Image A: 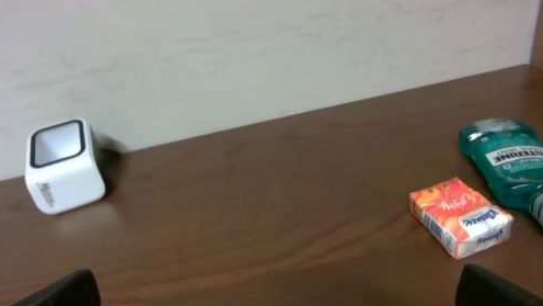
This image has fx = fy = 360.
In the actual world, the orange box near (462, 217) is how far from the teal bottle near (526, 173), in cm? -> 8.3 cm
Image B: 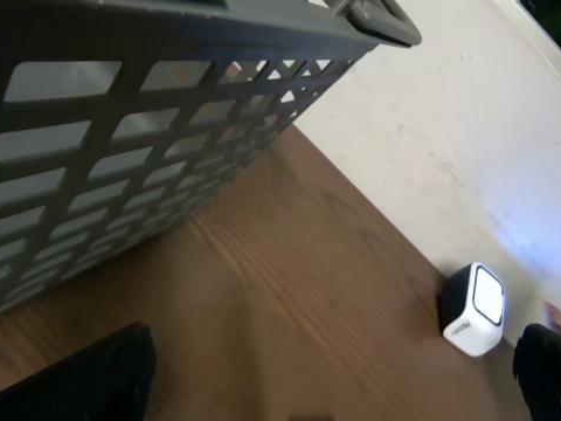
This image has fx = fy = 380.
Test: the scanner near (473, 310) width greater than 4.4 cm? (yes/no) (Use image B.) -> Yes.
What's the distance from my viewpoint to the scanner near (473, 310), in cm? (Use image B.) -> That's 55.7 cm.
